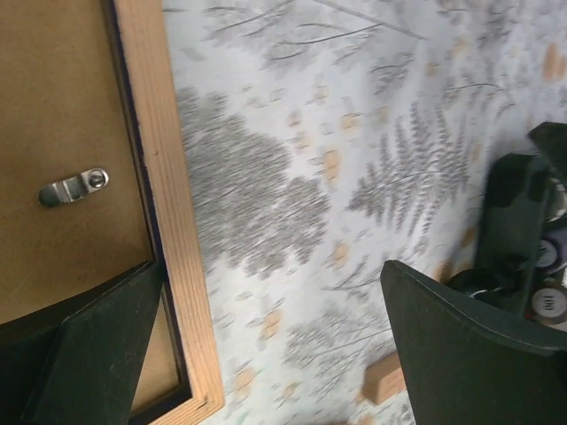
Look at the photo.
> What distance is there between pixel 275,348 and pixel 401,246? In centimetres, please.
approx. 12.5 centimetres
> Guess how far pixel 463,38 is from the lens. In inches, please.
approx. 11.0 inches
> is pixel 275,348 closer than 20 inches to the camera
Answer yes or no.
yes
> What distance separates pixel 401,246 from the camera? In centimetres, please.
approx. 28.6 centimetres
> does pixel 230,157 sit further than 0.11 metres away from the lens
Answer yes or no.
yes
